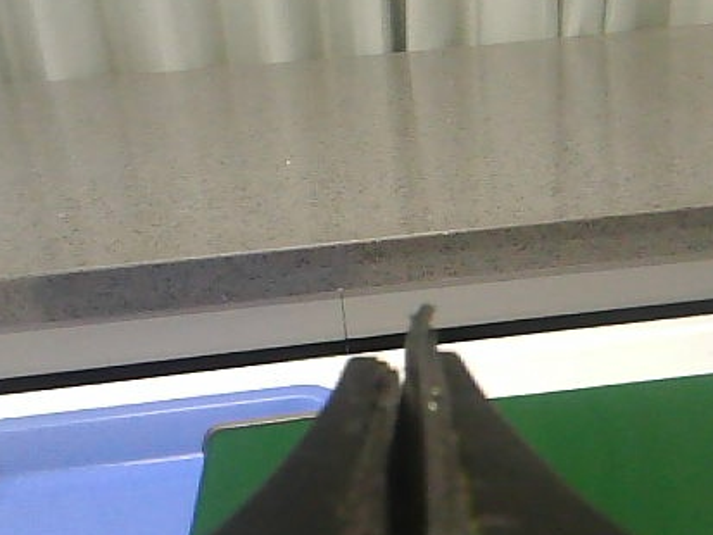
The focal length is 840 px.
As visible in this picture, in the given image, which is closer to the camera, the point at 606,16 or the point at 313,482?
the point at 313,482

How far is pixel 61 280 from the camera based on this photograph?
0.623m

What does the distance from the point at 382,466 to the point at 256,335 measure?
57.0cm

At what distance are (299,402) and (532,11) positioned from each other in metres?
0.855

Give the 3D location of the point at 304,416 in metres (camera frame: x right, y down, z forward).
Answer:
(-0.028, 0.082, 0.474)

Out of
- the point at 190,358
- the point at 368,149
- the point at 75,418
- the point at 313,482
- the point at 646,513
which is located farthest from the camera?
the point at 368,149

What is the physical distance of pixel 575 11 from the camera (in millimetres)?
1223

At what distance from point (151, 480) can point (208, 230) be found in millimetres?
199

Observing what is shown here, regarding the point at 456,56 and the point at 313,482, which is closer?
the point at 313,482

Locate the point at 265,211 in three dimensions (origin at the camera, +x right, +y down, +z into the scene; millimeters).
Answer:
(-74, -46, 693)

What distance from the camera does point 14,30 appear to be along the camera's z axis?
3.932 ft

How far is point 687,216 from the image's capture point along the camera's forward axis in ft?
2.014

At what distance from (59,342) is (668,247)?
1.513 feet

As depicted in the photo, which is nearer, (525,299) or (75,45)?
(525,299)

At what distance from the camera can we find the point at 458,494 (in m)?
0.083

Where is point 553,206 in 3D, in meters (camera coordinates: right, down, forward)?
(0.151, -0.047, 0.641)

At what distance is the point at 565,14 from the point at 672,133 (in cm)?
53.2

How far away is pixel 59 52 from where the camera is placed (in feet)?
3.945

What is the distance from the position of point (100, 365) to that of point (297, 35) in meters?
0.707

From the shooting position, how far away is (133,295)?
2.071ft

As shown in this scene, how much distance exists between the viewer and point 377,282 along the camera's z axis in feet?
2.089

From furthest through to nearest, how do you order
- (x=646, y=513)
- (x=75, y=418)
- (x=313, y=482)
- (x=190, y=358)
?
(x=190, y=358) → (x=75, y=418) → (x=646, y=513) → (x=313, y=482)

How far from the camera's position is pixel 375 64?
1179 millimetres
